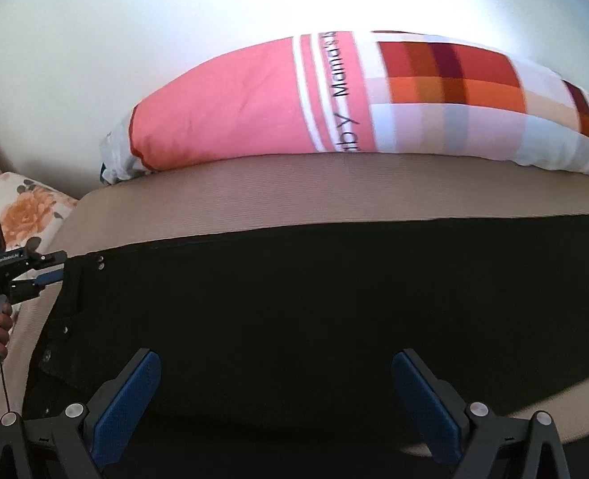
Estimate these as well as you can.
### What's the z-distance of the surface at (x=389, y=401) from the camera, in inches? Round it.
Maybe 6 inches.

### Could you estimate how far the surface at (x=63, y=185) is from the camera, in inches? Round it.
Depth: 24 inches.

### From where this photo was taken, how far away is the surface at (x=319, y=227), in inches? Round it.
10 inches, roughly.

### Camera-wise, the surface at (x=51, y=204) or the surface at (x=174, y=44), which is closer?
The surface at (x=174, y=44) is nearer the lens.

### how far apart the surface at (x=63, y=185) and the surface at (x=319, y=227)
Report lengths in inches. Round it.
Roughly 31 inches in a straight line.

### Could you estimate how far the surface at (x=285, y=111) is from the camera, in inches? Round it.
12 inches from the camera.

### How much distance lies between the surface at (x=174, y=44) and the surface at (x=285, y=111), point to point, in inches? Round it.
Best guess: 9 inches.

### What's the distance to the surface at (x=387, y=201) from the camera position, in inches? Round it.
11 inches, roughly.

